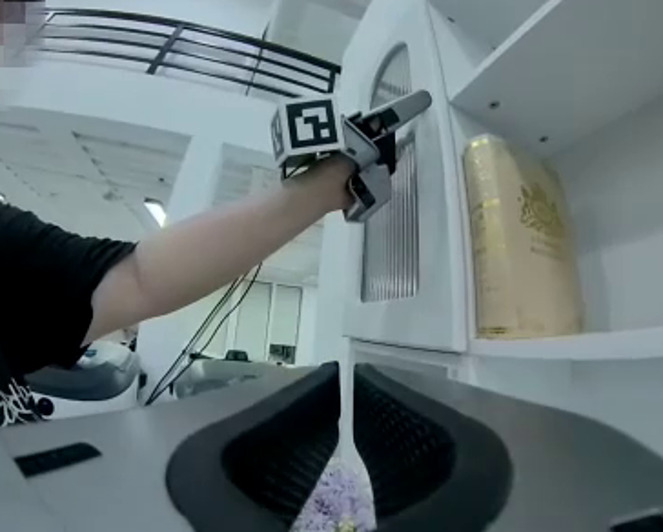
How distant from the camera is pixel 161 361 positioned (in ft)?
4.483

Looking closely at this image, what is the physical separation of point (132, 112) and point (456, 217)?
7.370 ft

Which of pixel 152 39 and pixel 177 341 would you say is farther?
pixel 152 39

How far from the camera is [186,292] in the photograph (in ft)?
1.020

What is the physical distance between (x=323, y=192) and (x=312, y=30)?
4.038 meters

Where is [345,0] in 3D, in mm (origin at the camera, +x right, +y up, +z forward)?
(142, 3362, 2567)

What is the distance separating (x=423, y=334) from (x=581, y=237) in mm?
309

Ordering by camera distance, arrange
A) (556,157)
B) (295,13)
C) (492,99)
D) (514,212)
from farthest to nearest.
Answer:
(295,13), (556,157), (492,99), (514,212)

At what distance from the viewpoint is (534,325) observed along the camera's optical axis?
239 millimetres

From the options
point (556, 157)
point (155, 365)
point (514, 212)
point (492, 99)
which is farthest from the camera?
point (155, 365)

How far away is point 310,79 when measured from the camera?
2312 mm

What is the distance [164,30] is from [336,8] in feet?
7.115

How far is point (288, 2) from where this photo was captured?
2.611 meters

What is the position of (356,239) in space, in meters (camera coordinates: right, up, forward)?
(0.049, 0.052, 0.545)

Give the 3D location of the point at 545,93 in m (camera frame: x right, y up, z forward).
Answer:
(0.294, 0.228, 0.270)

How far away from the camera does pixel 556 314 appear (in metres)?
0.257

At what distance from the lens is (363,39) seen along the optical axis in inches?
70.45

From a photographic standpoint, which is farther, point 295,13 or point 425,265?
point 295,13

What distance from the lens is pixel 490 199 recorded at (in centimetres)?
26.2

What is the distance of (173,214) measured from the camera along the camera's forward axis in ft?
5.190

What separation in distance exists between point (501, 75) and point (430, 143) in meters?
0.132

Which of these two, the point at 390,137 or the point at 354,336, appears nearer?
the point at 390,137

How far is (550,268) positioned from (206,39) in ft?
10.223
